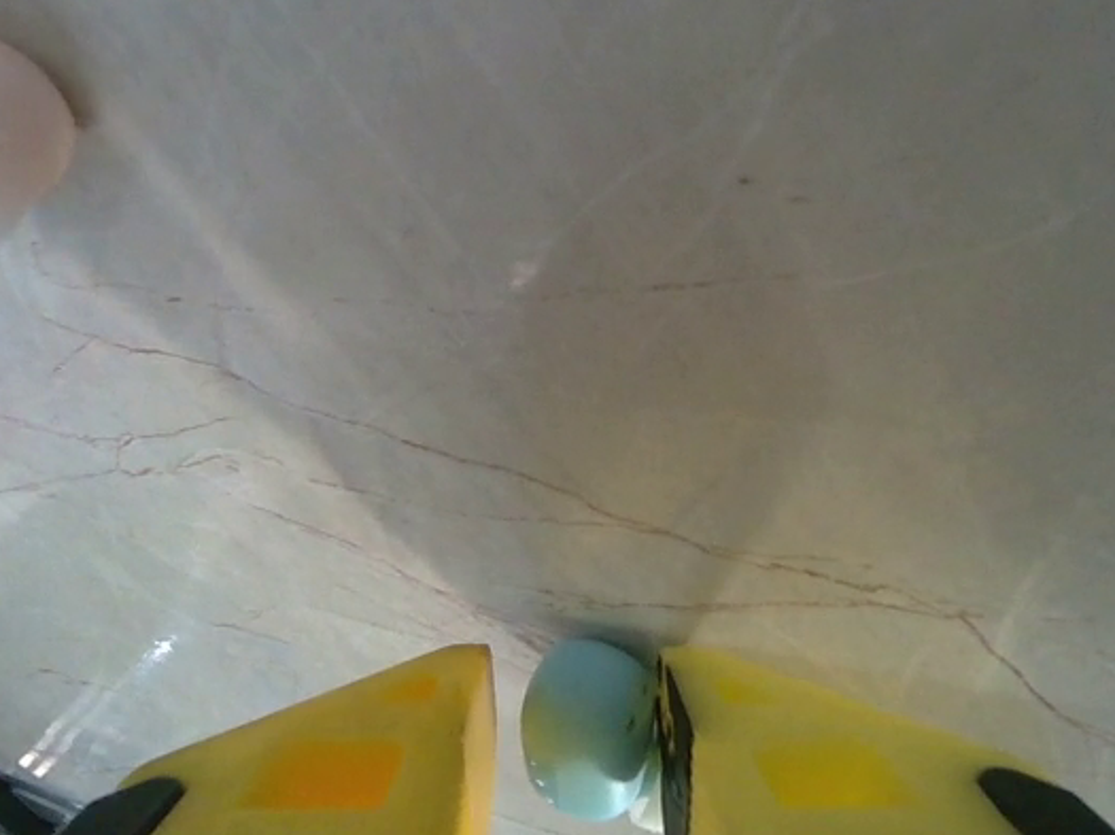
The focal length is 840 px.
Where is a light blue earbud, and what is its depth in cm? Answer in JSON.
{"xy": [589, 723], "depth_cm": 8.8}
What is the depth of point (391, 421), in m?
0.086
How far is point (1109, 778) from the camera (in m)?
0.076
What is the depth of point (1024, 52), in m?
0.044
